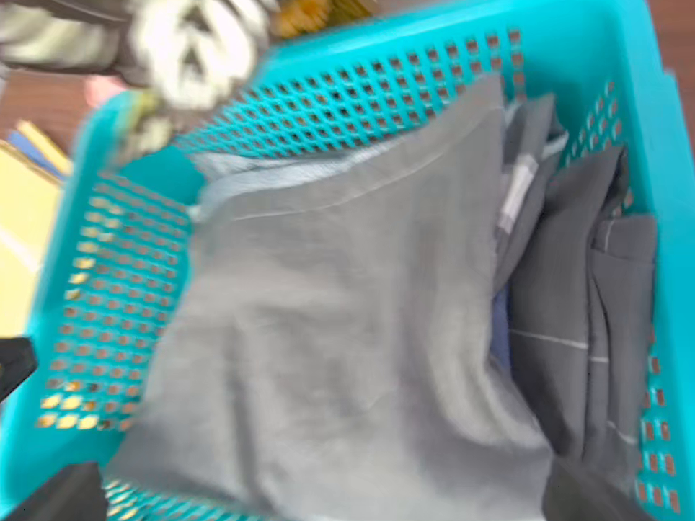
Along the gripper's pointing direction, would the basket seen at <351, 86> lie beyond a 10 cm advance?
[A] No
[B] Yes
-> [B]
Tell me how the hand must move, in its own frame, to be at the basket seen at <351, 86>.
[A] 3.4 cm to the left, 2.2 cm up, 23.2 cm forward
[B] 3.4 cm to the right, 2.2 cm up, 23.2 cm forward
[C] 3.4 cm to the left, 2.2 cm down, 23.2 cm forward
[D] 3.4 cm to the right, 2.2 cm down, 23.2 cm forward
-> [B]
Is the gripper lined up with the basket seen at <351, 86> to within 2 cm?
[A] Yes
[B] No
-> [B]
